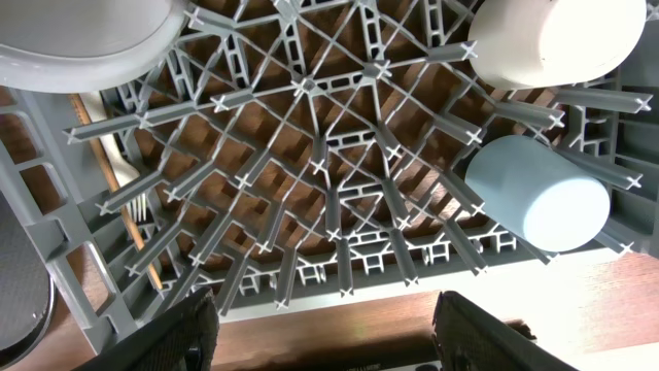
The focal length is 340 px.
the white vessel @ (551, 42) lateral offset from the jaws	right 0.128 m
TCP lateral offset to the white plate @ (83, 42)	left 0.137 m
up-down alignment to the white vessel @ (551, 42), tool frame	up 0.066 m
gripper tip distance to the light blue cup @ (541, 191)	0.198 m
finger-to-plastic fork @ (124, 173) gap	0.294 m
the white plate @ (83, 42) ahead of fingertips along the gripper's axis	0.128 m
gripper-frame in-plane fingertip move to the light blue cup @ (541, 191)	right 0.145 m / down 0.026 m
